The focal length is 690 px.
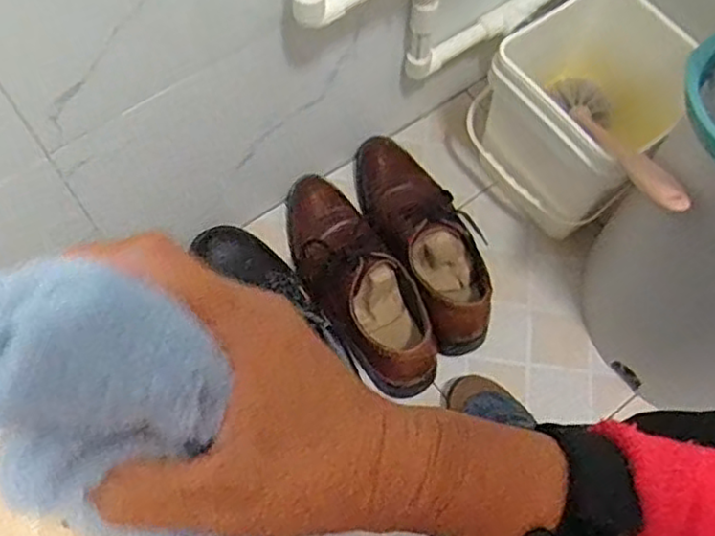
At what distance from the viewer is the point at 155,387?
0.557 feet

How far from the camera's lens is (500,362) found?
0.79m

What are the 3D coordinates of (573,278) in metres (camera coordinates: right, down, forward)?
(0.258, 0.012, 0.825)

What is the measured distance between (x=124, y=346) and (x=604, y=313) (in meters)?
0.69

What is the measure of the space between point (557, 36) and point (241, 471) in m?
0.80

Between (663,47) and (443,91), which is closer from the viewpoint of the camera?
(663,47)

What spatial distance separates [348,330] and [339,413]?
1.723ft

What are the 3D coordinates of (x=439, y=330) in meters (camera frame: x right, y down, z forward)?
(0.088, 0.067, 0.740)

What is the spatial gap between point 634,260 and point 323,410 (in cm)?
57.0

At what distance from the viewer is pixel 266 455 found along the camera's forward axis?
204 mm

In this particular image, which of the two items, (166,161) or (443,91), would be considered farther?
(443,91)

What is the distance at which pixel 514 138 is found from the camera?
78.0 centimetres

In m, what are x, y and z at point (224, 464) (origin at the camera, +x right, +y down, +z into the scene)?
(-0.038, 0.057, 0.199)

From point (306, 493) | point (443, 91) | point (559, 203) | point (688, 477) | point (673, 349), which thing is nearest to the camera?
point (306, 493)

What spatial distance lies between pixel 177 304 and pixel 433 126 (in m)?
0.76

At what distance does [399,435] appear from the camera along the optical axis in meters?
0.23

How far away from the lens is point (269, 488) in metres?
0.20

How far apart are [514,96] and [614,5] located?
0.19 meters

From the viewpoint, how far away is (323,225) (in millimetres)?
822

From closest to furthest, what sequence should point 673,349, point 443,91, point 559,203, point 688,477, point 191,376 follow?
1. point 191,376
2. point 688,477
3. point 673,349
4. point 559,203
5. point 443,91

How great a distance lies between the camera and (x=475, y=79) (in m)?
0.92

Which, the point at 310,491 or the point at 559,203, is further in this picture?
the point at 559,203

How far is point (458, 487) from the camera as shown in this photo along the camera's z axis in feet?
0.74
